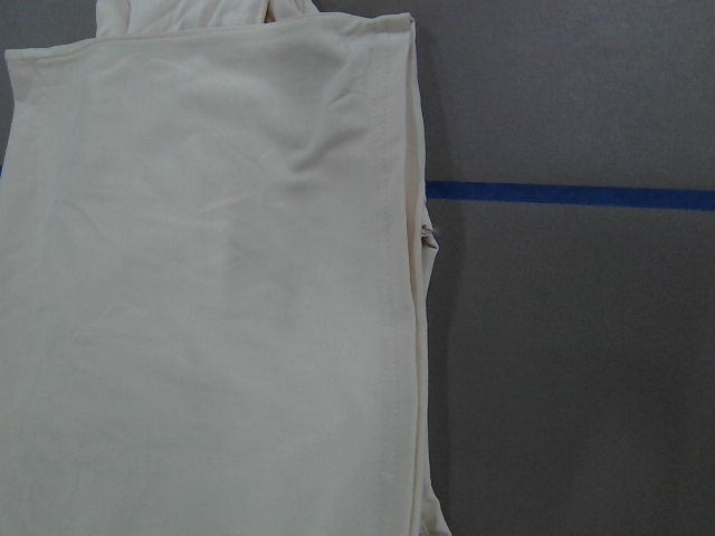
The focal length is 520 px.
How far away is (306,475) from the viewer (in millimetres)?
278

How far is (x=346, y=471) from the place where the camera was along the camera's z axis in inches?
10.75

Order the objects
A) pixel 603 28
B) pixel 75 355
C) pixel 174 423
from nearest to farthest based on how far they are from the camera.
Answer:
pixel 603 28 < pixel 174 423 < pixel 75 355

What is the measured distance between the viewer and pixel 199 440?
296 mm

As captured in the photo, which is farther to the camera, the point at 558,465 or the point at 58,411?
the point at 58,411

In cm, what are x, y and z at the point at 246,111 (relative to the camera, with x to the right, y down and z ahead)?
(-6.9, -9.6, 31.8)

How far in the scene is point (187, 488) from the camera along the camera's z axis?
0.295 metres

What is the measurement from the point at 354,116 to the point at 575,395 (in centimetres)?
19.3

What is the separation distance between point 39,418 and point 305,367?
0.613 feet

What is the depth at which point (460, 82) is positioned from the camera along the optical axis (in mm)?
289

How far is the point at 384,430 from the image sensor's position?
0.271 m

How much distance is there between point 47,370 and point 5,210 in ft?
0.386

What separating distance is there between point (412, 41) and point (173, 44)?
15.8cm

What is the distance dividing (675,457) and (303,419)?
18.7 centimetres

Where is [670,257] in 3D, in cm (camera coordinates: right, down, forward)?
(15.6, -0.4, 25.8)

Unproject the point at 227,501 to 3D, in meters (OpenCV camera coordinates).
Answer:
(-0.073, 0.131, 0.288)

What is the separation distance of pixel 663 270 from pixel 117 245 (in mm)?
314

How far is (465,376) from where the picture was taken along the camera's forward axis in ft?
0.906

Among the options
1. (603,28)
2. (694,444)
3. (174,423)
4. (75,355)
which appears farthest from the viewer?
(75,355)

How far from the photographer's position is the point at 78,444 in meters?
0.320

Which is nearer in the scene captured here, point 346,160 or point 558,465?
point 558,465

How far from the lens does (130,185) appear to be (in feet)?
1.083
